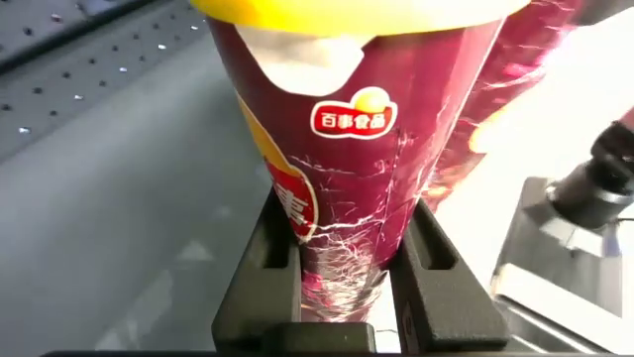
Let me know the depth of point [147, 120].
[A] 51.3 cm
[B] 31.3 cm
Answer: B
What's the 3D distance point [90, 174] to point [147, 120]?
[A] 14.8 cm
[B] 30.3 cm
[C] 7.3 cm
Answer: C
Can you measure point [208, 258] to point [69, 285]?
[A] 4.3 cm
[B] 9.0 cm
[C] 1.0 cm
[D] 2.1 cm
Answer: B
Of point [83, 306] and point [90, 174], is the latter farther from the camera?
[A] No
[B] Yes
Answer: B
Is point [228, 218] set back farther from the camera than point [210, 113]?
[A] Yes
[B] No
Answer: B
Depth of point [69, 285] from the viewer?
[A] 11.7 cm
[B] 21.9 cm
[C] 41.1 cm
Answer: B
